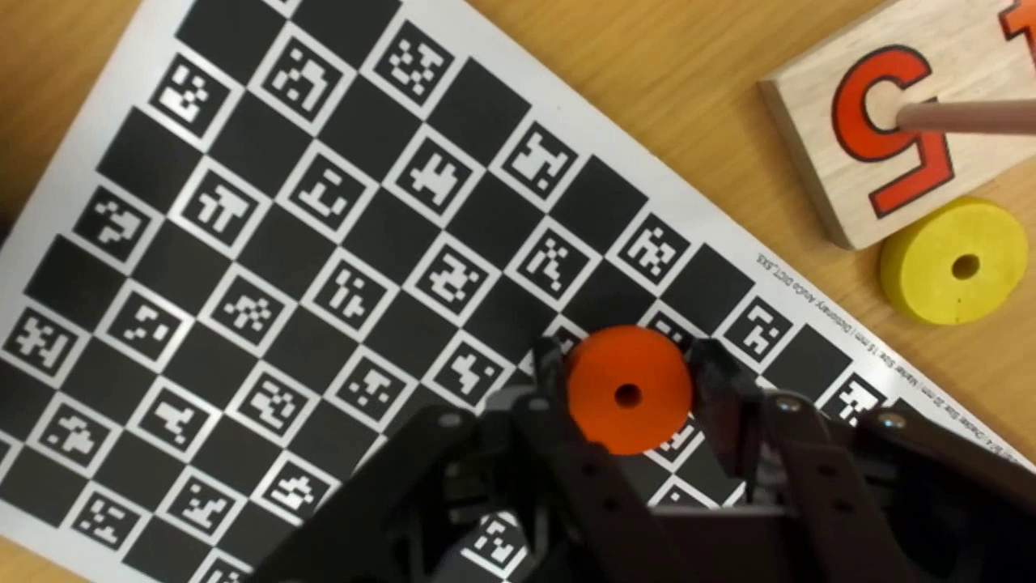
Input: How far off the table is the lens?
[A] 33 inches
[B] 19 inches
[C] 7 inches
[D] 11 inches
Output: C
